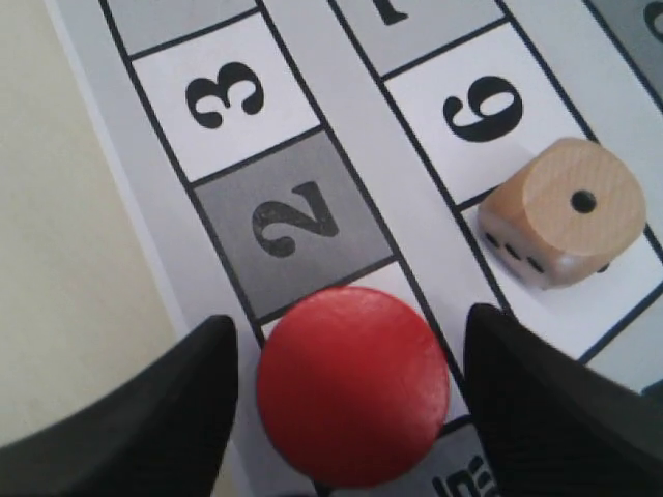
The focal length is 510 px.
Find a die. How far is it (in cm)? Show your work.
Location: (570, 211)
Edge pixels: (505, 263), (626, 168)
Size in pixels = sqrt((626 - 505)^2 + (263 - 168)^2) = 154 px
True size ≈ 3.8 cm
Depth = focal length * true size / size in pixels = 510 * 3.8 / 154 = 12.6 cm
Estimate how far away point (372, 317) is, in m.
0.092
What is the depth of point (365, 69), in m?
0.161
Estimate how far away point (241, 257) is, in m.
0.152
